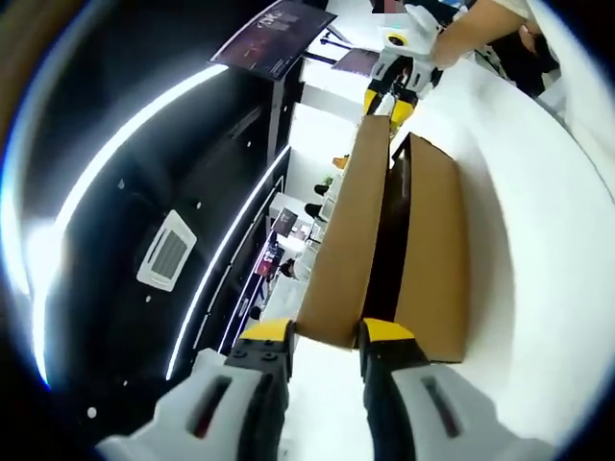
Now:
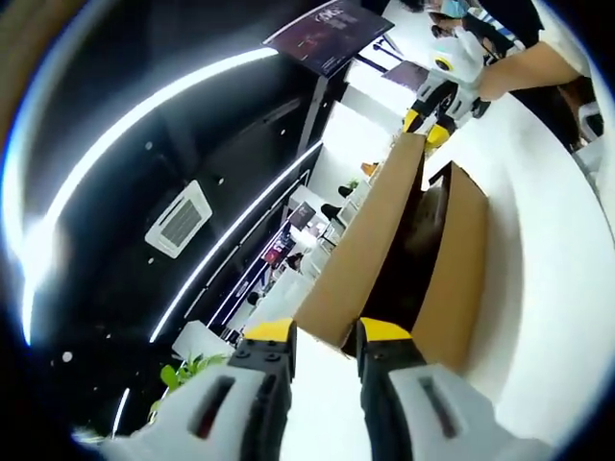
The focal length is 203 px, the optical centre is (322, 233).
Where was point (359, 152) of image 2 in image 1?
[328, 147]
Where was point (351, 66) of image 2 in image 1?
[304, 65]
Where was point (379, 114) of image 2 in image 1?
[340, 107]
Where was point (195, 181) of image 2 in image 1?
[173, 211]
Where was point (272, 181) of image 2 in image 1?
[249, 195]
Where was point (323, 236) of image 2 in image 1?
[310, 238]
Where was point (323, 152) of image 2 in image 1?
[293, 155]
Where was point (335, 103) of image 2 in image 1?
[296, 104]
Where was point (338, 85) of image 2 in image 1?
[295, 87]
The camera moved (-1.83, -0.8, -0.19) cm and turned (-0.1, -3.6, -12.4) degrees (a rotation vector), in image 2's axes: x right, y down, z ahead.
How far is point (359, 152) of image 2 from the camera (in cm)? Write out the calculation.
Same point in image 1: (328, 147)
Lens distortion: small
Without the rotation = (328, 147) rotated by (0.1, 3.6, 12.4) degrees = (359, 151)
Parallax in y = 151 - 152 = -1 px, too small to triangulate
Depth by eye ≈ 501.9 cm
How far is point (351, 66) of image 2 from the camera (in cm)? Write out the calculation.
Same point in image 1: (304, 65)
Lens distortion: too large to triangulate
Depth by eye ≈ 355.4 cm
